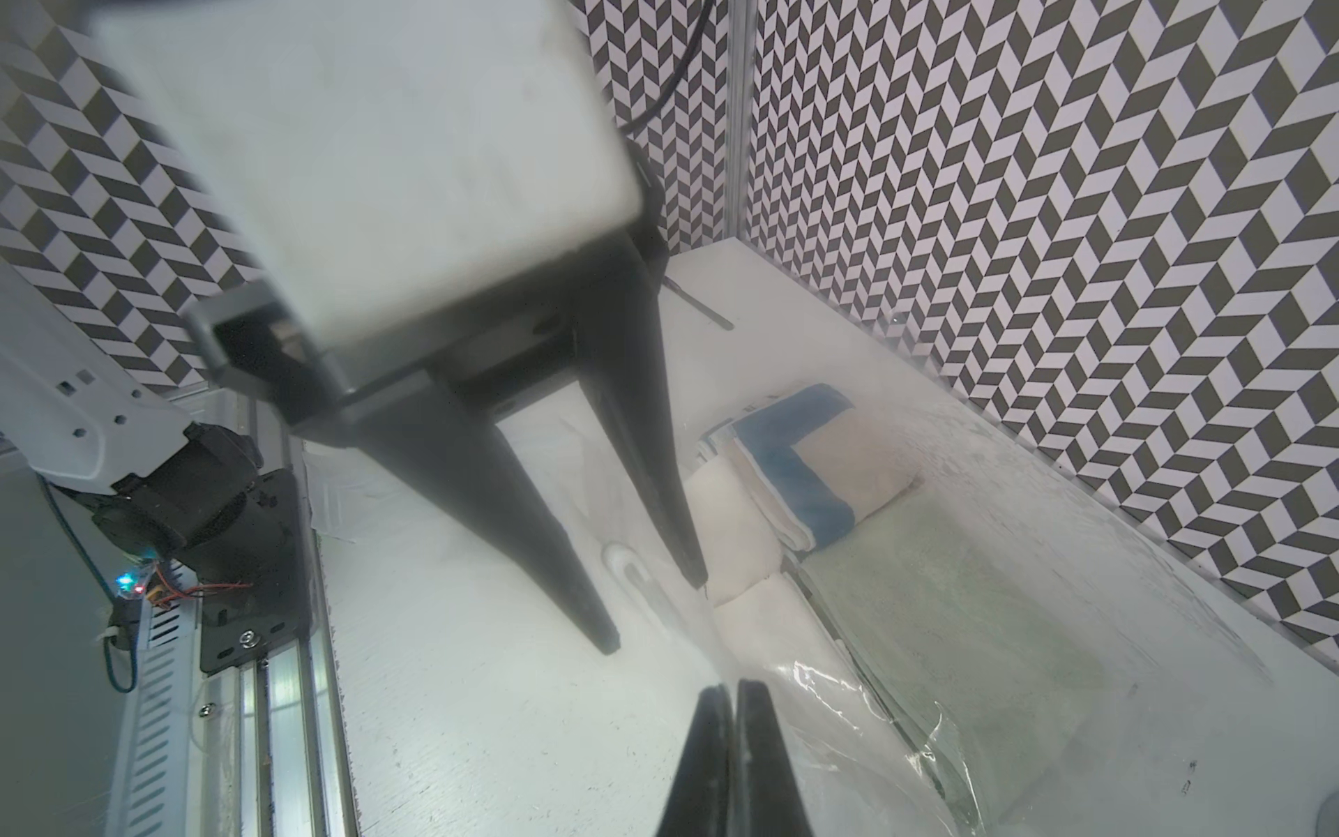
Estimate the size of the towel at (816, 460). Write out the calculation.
True size: about 16.5 cm
Edge pixels: (774, 400), (859, 520)
Size in pixels = sqrt((859 - 774)^2 + (520 - 400)^2) = 147 px
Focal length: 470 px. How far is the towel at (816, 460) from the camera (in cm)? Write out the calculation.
Depth = focal length * true size / size in pixels = 470 * 16.5 / 147 = 52.8 cm
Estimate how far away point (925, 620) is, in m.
0.41
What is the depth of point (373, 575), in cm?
42.1
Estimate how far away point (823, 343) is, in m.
0.68
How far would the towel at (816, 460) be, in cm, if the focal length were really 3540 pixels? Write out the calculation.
Depth = focal length * true size / size in pixels = 3540 * 16.5 / 147 = 397.3 cm
